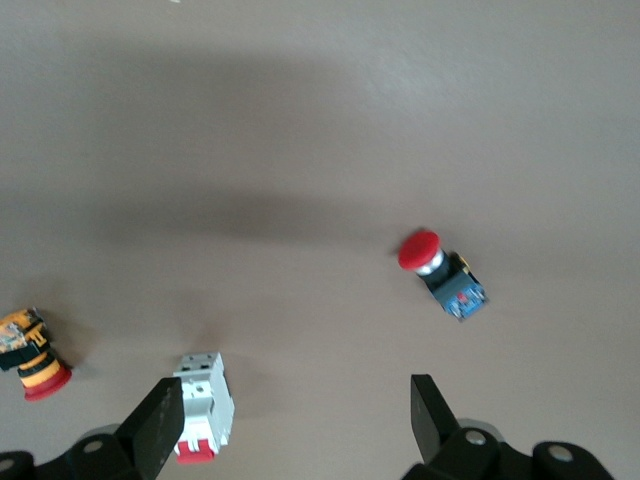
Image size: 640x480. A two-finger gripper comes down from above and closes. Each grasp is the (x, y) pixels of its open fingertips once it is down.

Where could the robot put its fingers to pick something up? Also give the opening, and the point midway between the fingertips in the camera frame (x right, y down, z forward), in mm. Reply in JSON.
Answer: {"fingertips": [[416, 290], [469, 247]], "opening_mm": 59, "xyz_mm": [103, 24, 331]}

